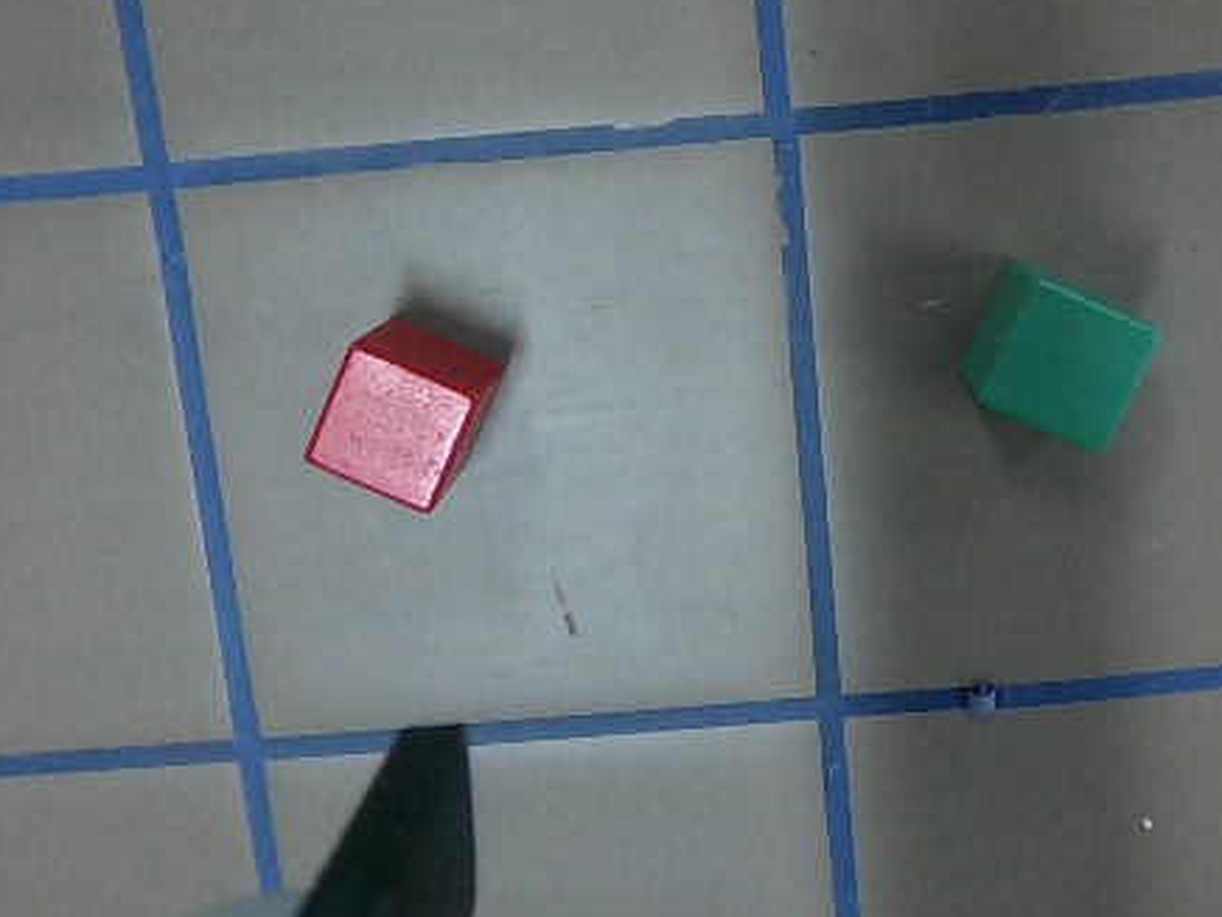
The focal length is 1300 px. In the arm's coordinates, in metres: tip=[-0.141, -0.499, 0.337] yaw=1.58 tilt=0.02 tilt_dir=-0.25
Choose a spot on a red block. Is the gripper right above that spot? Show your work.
Red block: pixel (407, 402)
Where the gripper would land: (799, 308)
Error right in the picture ≈ -0.140 m
Error up in the picture ≈ -0.022 m
Picture right, in the arm's axes = (cos(yaw), sin(yaw)) = (cos(1.58), sin(1.58)) = (-0.009, 1.000)
Picture up, in the arm's axes = (-sin(yaw), cos(yaw)) = (-1.000, -0.009)
Move = error right · picture right + error up · picture up = -0.140 · (-0.009, 1.000) + (-0.022) · (-1.000, -0.009) = (0.023, -0.140) m
Goal = tip + move = (-0.141, -0.499) + (0.023, -0.140) = (-0.118, -0.639) m
Distance to move = √(0.023² + (-0.140)²) = 0.142 m
Lined up (within 0.02 m)? 0.142 ≥ 0.02, so no
